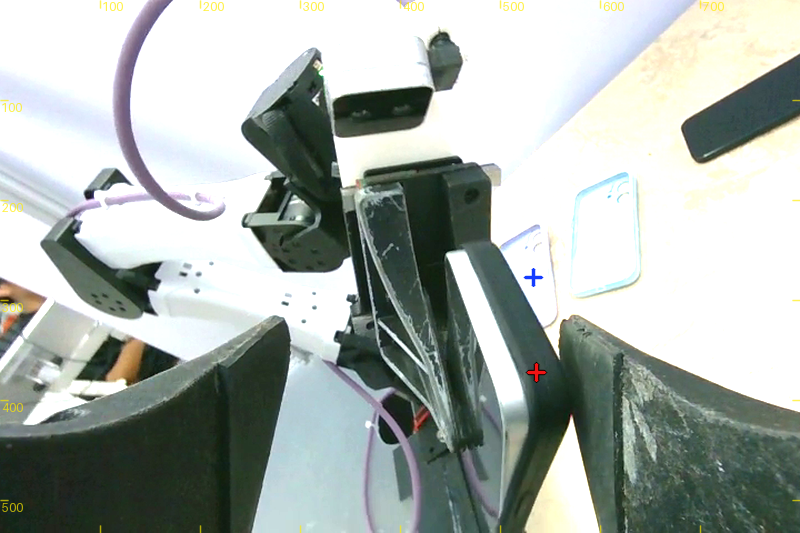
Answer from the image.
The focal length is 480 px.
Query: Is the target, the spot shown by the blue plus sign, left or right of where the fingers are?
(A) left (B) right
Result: (B)
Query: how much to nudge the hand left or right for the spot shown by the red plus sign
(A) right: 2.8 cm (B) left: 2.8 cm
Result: (A)
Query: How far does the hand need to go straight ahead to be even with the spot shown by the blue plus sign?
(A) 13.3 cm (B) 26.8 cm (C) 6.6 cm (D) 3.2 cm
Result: (B)
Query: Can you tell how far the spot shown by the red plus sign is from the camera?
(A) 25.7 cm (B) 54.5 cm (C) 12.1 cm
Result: (C)
